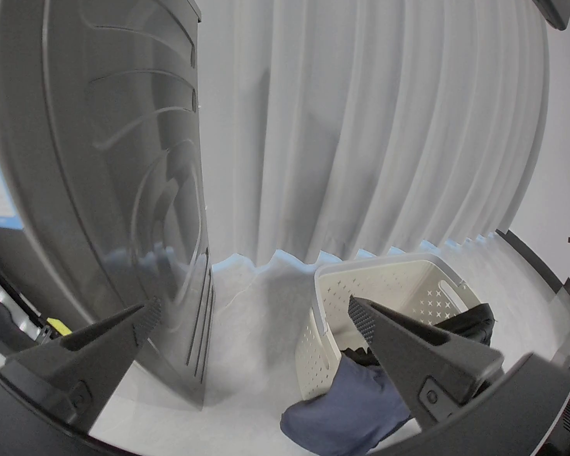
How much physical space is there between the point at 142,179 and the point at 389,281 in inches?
22.66

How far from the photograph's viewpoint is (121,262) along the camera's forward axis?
0.414 feet

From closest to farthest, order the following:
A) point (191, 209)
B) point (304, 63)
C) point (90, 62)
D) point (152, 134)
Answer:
point (90, 62) → point (152, 134) → point (191, 209) → point (304, 63)

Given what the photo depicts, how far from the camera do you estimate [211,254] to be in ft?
2.484

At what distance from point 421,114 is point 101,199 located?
90.3 cm

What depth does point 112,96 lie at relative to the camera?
8.9 cm

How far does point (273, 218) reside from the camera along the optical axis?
76.5 centimetres

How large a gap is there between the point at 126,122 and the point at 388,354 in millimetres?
221

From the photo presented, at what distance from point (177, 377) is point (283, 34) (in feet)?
2.529

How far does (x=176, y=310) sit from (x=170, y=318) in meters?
0.027

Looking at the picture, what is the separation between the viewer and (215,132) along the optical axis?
529mm

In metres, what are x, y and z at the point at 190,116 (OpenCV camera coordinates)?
(-0.160, -0.193, 0.290)

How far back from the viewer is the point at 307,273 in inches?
34.27

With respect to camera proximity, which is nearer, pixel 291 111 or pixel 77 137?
pixel 77 137

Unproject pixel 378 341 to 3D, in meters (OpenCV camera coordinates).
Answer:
(0.044, 0.052, 0.085)

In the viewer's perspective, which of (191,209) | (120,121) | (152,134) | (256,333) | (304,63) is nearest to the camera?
(120,121)

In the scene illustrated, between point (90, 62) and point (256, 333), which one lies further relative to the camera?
point (256, 333)

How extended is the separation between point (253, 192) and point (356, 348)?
62.4 cm

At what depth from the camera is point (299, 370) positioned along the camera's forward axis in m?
0.512

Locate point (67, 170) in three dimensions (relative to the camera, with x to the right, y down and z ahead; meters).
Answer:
(-0.113, -0.026, 0.065)

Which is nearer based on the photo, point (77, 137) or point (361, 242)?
point (77, 137)

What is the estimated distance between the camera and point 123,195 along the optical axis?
12.5cm

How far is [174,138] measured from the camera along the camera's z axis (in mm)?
229
